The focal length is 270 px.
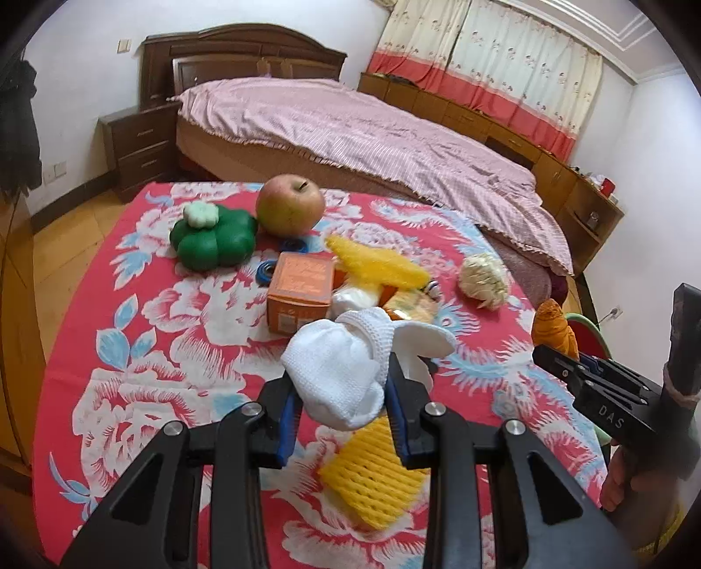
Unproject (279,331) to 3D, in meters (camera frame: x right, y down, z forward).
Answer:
(-0.053, 0.033, 0.206)

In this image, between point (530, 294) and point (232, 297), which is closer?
point (232, 297)

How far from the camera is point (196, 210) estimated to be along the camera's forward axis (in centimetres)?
22.7

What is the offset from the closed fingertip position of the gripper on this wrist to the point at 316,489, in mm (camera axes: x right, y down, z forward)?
(-19, 92, 5)

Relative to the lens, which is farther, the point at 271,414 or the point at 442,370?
the point at 442,370

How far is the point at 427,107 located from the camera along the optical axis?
243.8 centimetres

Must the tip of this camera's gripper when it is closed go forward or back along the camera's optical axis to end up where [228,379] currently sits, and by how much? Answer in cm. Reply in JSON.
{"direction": "forward", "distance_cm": 4.2}

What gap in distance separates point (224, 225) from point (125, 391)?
0.18m

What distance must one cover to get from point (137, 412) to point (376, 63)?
12.261ft

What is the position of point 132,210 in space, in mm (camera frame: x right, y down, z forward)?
(-295, -109, 271)

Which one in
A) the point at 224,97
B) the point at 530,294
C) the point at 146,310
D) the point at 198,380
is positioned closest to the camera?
the point at 198,380

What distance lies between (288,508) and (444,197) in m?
0.79

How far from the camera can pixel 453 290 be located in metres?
0.30

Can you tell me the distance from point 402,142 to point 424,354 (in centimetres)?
114.0

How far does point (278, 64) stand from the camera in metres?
1.56

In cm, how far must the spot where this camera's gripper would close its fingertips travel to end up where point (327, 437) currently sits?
7.4

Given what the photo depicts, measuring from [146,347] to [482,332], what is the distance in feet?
1.05

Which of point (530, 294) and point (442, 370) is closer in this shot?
point (442, 370)

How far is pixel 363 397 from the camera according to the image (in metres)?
0.09

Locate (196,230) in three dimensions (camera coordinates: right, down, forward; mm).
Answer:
(-146, -57, 227)

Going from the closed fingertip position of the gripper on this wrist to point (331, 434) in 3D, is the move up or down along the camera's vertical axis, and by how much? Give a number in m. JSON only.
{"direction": "down", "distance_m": 0.064}

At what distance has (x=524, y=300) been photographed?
1.089 ft

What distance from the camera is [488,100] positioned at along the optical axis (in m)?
2.23

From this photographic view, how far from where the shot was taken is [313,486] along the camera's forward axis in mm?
137

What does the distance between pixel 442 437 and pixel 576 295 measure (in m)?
2.44

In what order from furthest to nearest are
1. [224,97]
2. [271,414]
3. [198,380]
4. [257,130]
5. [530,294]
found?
[224,97] > [257,130] > [530,294] > [198,380] > [271,414]

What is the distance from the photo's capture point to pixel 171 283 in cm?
21.4
